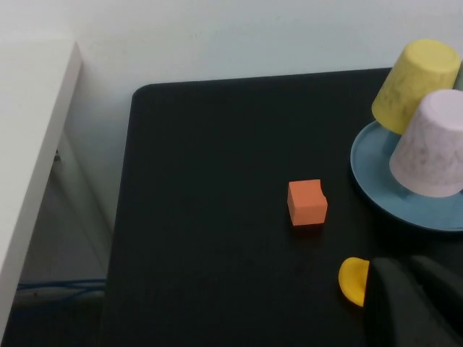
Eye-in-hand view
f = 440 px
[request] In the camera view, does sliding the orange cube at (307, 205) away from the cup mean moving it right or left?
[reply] left
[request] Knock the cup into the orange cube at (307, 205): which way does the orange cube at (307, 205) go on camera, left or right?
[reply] left
